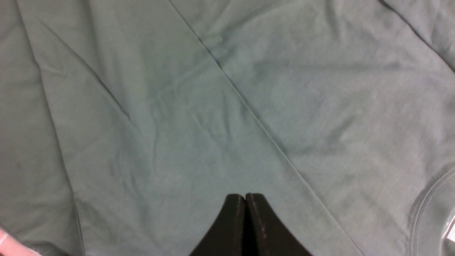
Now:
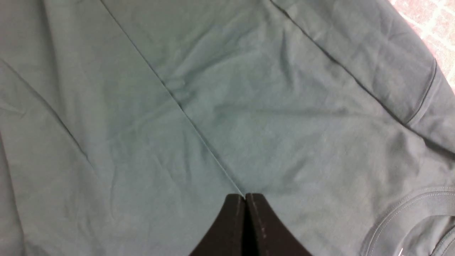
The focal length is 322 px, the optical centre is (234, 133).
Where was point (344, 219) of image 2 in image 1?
[394, 181]
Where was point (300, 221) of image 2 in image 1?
[345, 182]
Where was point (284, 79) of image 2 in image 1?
[330, 31]
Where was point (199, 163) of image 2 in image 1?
[239, 122]
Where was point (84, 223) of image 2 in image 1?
[129, 181]
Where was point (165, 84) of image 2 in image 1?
[202, 41]
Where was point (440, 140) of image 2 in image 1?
out of view
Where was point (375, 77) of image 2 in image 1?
[435, 26]
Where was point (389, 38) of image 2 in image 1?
out of view
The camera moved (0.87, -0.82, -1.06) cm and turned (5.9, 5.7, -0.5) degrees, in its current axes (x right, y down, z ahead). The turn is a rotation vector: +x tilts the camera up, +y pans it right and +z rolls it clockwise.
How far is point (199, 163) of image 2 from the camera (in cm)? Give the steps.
Match in image 1: (239, 122)
Lens distortion: small
Without the rotation = (239, 122) rotated by (-5.9, -5.7, 0.5) degrees = (207, 155)
Disparity in x = 207 - 199 = 8 px, too small to triangulate
Estimated depth: about 32.0 cm
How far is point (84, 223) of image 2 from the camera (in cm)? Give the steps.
Match in image 1: (129, 181)
Lens distortion: small
Without the rotation = (129, 181) rotated by (-5.9, -5.7, 0.5) degrees = (89, 217)
Disparity in y = 217 - 223 = -6 px, too small to triangulate
Estimated depth: about 29.7 cm
